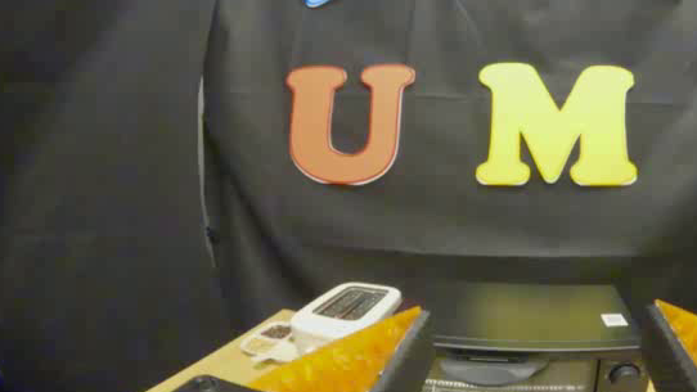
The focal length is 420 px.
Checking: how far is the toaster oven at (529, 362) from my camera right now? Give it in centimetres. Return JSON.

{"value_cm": 40.8}

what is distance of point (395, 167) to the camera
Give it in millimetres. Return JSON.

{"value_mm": 903}

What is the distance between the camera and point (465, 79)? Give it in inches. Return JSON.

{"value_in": 33.1}

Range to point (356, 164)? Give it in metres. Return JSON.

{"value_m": 0.937}

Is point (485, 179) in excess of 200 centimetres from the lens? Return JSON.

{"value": false}

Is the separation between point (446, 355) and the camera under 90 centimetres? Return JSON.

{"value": true}

